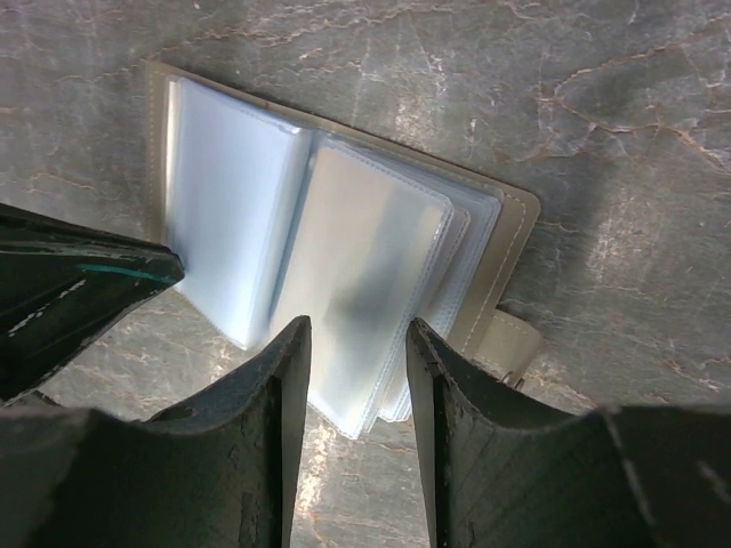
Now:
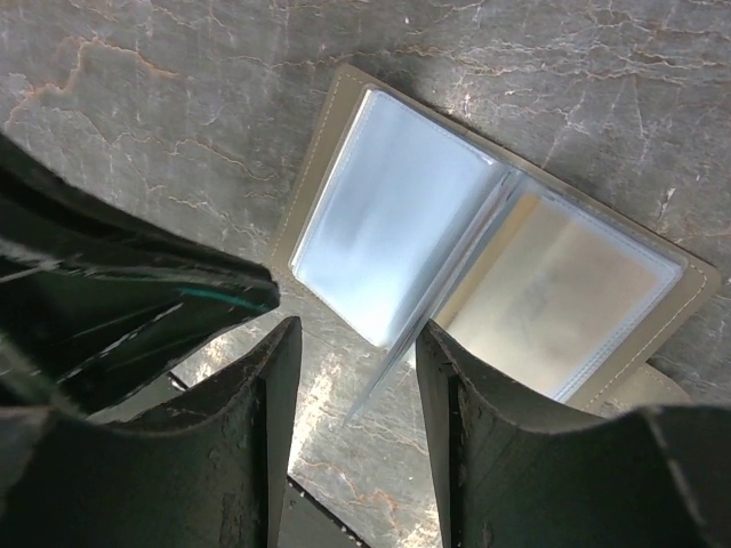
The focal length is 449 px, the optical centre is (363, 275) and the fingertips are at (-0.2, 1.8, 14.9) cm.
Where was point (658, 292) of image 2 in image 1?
[482, 231]
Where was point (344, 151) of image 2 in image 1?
[172, 153]
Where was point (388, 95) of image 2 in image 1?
[192, 83]
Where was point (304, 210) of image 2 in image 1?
[157, 222]
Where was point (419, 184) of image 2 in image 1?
[239, 170]
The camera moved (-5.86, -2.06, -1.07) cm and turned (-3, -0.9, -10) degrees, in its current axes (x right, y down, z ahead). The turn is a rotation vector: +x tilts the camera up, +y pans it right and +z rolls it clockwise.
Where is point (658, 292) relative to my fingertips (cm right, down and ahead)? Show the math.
Match in image 1: (482, 231)
Lens distortion: small
With the camera's turn undone = (482, 231) rotated by (3, 0.9, 10) degrees = (498, 229)
Disparity in x = 498 - 658 = -160 px
Pixels from centre = 498 - 363 = 135 px
Depth = (focal length * move right - pixels from centre * move ahead) / disparity = (449 * (-5.86) - 135 * (-1.07)) / (-160) = (-2631.14 - (-144.45)) / (-160) = -2486.69 / (-160) = 15.5 cm
Right of the camera = (x - centre x) * depth / focal length = (658 - 363) * 15.5 / 449 = 10.2 cm
Down from the camera = (y - centre y) * depth / focal length = (292 - 275) * 15.5 / 449 = 0.6 cm
From the fingertips = (right, down, depth) - fingertips = (10.2, 0.6, 15.5) - (-0.2, 1.8, 14.9) = (10.4, -1.2, 0.6) cm
Between the fingers? no
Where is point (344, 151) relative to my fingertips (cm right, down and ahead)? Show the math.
Match in image 1: (172, 153)
Lens distortion: small
With the camera's turn undone = (172, 153) rotated by (3, 0.9, 10) degrees = (203, 97)
Disparity in x = 203 - 344 = -141 px
Pixels from centre = 203 - 363 = -160 px
Depth = (focal length * move right - pixels from centre * move ahead) / disparity = (449 * (-5.86) - (-160) * (-1.07)) / (-141) = (-2631.14 - 171.2) / (-141) = -2802.34 / (-141) = 19.9 cm
Right of the camera = (x - centre x) * depth / focal length = (344 - 363) * 19.9 / 449 = -0.8 cm
Down from the camera = (y - centre y) * depth / focal length = (151 - 275) * 19.9 / 449 = -5.5 cm
From the fingertips = (right, down, depth) - fingertips = (-0.8, -5.5, 19.9) - (-0.2, 1.8, 14.9) = (-0.6, -7.3, 5.0) cm
Between the fingers? no
